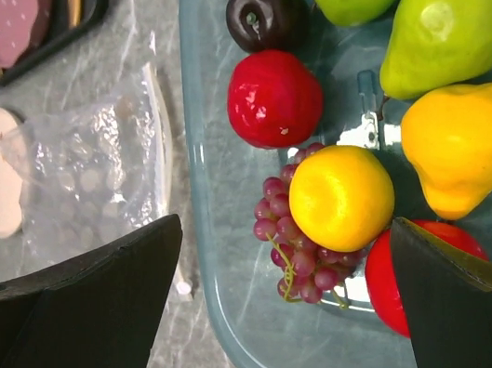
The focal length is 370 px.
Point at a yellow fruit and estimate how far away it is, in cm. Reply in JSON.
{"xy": [340, 196], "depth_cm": 23.4}
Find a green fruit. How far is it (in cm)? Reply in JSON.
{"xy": [458, 19], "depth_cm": 19.8}
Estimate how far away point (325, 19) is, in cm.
30.9
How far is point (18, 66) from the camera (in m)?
0.519
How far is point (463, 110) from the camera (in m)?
0.202
